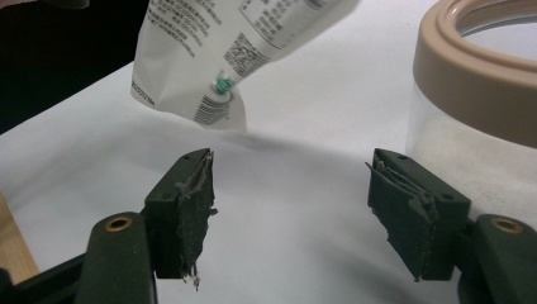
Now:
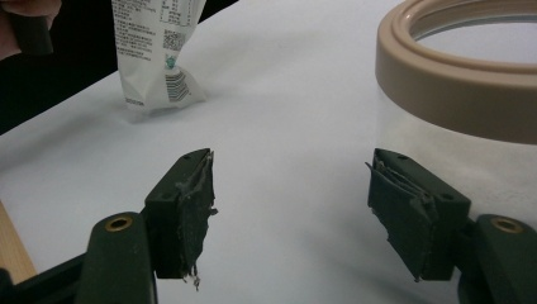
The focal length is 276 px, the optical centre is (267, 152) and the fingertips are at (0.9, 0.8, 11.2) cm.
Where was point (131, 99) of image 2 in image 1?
[139, 88]
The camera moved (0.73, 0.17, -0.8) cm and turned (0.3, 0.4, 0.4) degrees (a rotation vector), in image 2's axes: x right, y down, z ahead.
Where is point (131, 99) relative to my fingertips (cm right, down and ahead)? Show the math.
In image 1: (139, 88)
Lens distortion: small
Corrected for the turn = (139, 88) rotated by (-0.3, -0.4, -0.4) degrees = (136, 90)
Parallax in y = 90 - 99 = -9 px, too small to triangulate
Depth ≈ 26.9 cm
Right of the camera ≈ -13.4 cm
Down from the camera ≈ -5.3 cm
From the fingertips = (right, down, depth) - fingertips = (-13.4, -5.3, 26.9) - (0.9, 0.8, 11.2) = (-14.3, -6.1, 15.7) cm
Between the fingers? no
